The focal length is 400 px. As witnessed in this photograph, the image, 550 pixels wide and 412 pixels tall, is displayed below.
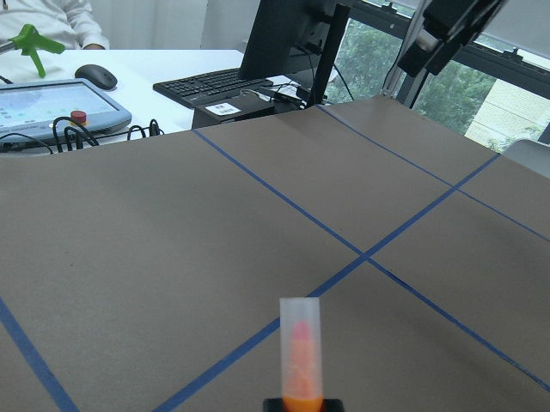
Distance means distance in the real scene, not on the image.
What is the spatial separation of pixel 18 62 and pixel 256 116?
63.7 centimetres

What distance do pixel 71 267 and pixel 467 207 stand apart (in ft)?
2.287

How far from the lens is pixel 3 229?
43.2 centimetres

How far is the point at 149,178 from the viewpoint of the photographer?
0.586 meters

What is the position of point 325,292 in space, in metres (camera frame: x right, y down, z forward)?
(0.061, 0.102, 0.482)

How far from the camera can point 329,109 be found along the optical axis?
1064 mm

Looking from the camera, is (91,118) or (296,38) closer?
(91,118)

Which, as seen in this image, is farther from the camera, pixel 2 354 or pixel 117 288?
pixel 117 288

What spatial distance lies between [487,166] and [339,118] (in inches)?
15.35

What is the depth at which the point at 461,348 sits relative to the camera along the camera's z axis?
46.4 centimetres

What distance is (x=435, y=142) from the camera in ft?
3.479

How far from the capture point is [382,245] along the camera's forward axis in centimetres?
59.9

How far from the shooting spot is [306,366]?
160 millimetres

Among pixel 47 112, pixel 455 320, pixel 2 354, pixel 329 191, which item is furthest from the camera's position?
pixel 47 112

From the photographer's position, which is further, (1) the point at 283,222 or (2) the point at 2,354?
(1) the point at 283,222

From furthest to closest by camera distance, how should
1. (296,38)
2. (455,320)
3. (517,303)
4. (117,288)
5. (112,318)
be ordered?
1. (296,38)
2. (517,303)
3. (455,320)
4. (117,288)
5. (112,318)

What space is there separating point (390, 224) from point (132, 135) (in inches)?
21.11

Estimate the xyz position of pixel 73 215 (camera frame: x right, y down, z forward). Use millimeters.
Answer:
(-242, 9, 479)

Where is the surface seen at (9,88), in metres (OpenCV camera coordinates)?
(-0.573, -0.257, 0.855)

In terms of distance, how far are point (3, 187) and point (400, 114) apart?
3.366ft

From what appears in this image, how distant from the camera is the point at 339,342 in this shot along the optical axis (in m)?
0.424

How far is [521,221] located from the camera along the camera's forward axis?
790mm

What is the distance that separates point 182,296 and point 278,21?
749 millimetres
